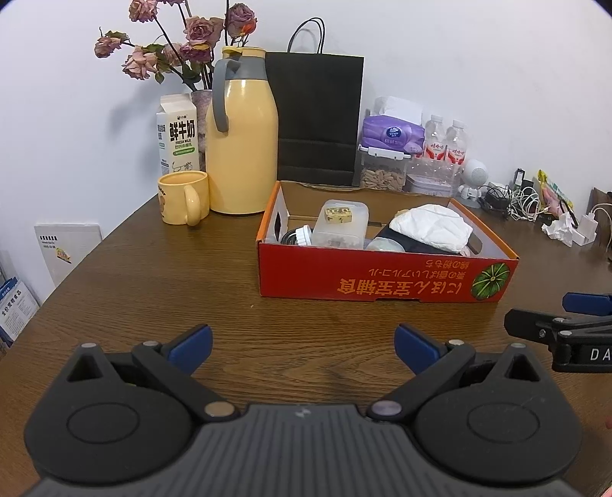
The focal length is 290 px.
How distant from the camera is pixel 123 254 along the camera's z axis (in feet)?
1.258

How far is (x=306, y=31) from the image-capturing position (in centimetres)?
54.4

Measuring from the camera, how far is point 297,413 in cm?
5.8

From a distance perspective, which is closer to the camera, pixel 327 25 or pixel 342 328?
pixel 342 328

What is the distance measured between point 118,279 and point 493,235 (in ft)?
1.753

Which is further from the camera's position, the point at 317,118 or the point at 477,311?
the point at 317,118

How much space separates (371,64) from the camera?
22.97 inches

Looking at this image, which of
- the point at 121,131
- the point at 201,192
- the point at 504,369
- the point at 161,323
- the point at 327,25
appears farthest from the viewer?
the point at 121,131

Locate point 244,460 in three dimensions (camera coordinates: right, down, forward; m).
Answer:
(-0.011, 0.039, 0.043)

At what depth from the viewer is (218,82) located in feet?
1.208

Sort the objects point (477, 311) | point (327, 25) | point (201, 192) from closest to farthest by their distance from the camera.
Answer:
point (477, 311) < point (201, 192) < point (327, 25)

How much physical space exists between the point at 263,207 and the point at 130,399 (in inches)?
19.39

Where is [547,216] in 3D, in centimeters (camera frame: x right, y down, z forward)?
(76.4, -12.2, 64.9)

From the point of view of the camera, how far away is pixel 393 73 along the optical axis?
0.592 metres

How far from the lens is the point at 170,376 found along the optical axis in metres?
0.070

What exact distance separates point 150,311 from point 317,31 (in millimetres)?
697

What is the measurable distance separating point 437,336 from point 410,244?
0.136 meters

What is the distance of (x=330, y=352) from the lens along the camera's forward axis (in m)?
0.258

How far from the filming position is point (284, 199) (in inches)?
19.27

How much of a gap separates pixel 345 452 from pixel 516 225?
815 millimetres

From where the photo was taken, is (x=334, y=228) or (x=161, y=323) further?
(x=334, y=228)

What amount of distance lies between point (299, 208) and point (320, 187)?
53mm

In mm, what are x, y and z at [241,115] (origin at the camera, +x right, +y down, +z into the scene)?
(-104, -235, 431)
